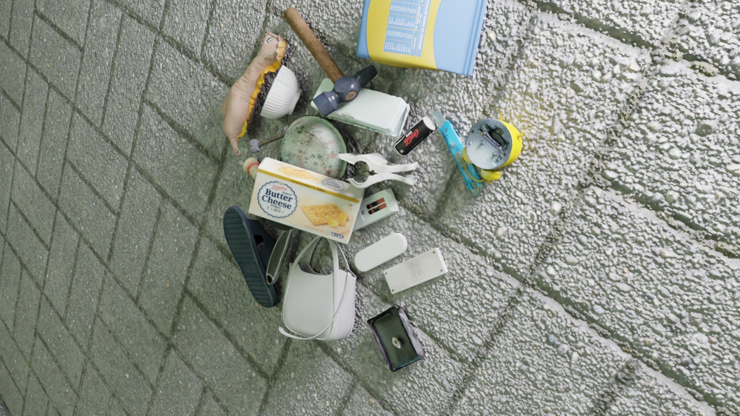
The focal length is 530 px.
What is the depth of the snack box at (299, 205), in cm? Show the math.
Endpoints: (253, 184), (356, 217)
True span ≈ 21.2 cm
Apparent span = √((356 - 253)² + (217 - 184)²) = 108 px
Distance = focal length · true span / apparent span = 530 · 21.2 / 108 = 104.0 cm
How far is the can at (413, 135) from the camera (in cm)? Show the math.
Endpoints: (397, 151), (432, 120)
True span ≈ 8.7 cm
Apparent span = √((432 - 397)² + (151 - 120)²) = 47 px
Distance = focal length · true span / apparent span = 530 · 8.7 / 47 = 98.1 cm
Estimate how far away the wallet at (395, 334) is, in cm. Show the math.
Endpoints: (384, 311), (409, 364)
True span ≈ 11.7 cm
Apparent span = √((409 - 384)² + (364 - 311)²) = 59 px
Distance = focal length · true span / apparent span = 530 · 11.7 / 59 = 105.1 cm
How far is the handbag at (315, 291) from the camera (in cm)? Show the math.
Endpoints: (317, 237), (317, 340)
True span ≈ 22.2 cm
Apparent span = 340 - 237 = 103 px
Distance = focal length · true span / apparent span = 530 · 22.2 / 103 = 114.2 cm
